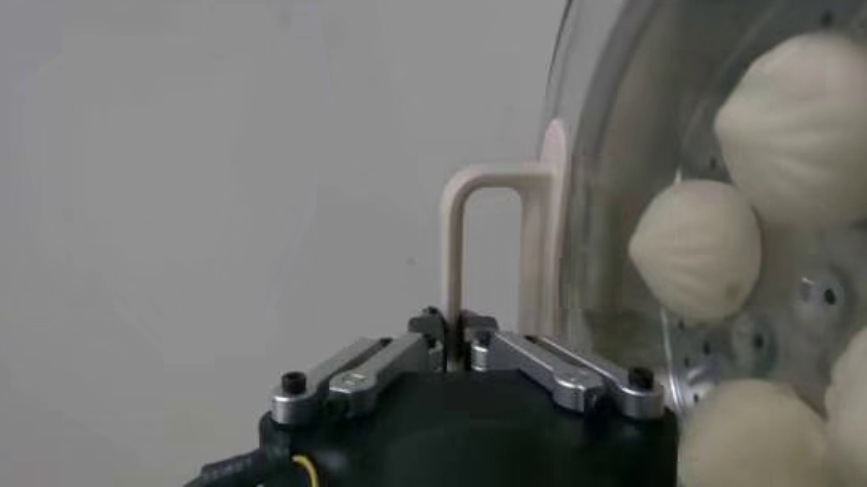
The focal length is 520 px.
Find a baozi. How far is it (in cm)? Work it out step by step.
Pixel: (695, 239)
Opposite edges: (660, 195), (742, 304)
Span in the image = √((742 - 660)² + (304 - 195)²) = 136 px
Physical span ≈ 6.9 cm
Depth = focal length × physical span / span in the image = 520 × 6.9 / 136 = 26.4 cm
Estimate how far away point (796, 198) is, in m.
0.211
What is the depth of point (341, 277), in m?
0.523
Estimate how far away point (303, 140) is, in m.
0.504
